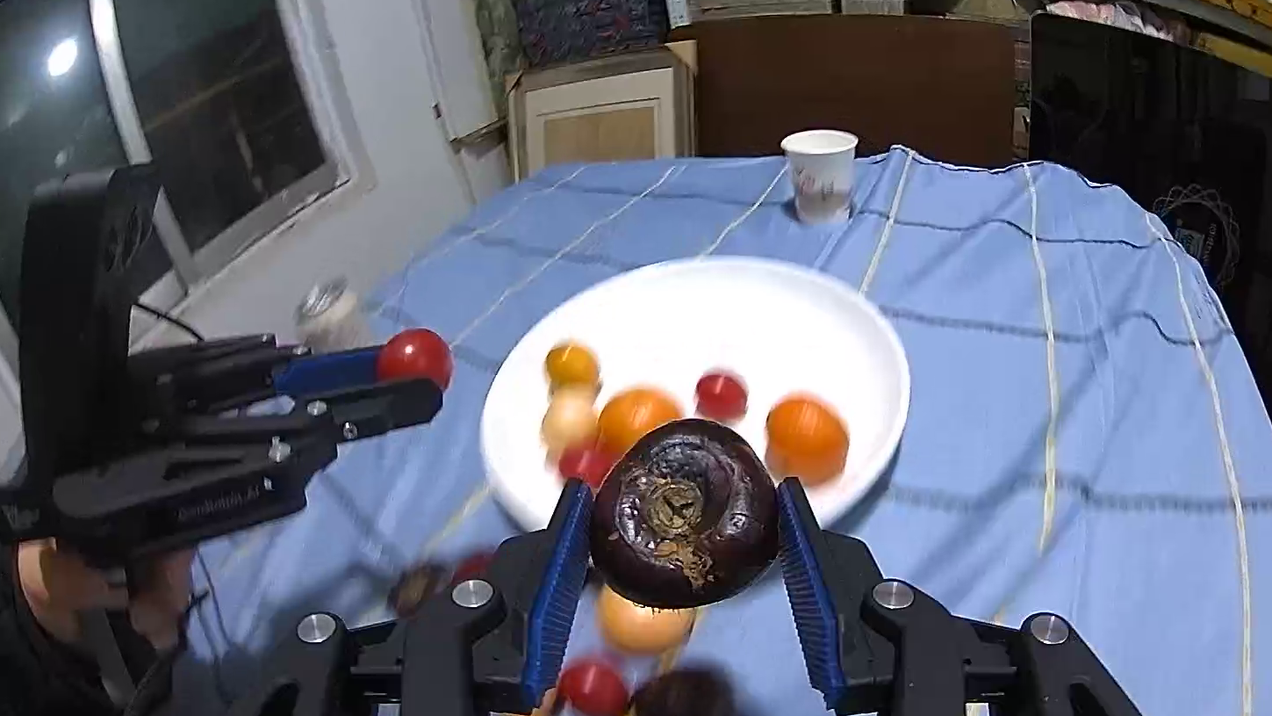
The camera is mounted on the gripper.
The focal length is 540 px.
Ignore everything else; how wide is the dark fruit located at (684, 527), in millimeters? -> 43 mm
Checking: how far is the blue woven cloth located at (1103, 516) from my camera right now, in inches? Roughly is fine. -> 9 in
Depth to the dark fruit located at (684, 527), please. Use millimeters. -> 107 mm
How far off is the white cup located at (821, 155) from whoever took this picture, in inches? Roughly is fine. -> 18 in
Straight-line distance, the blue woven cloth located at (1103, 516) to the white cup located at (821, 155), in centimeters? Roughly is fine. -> 38 cm
